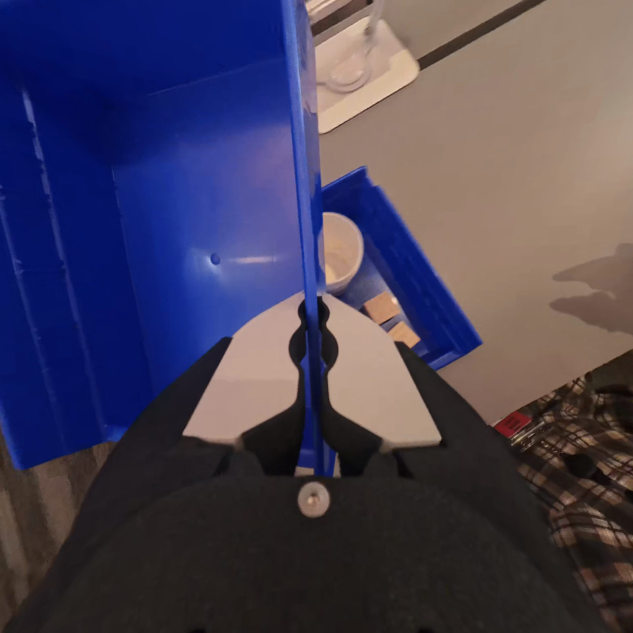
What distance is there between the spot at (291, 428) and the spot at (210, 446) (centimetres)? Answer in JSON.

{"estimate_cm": 2}

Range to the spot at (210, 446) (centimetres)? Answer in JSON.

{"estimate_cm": 6}

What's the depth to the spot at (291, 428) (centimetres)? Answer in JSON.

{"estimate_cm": 7}

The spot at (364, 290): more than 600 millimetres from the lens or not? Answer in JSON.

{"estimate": false}

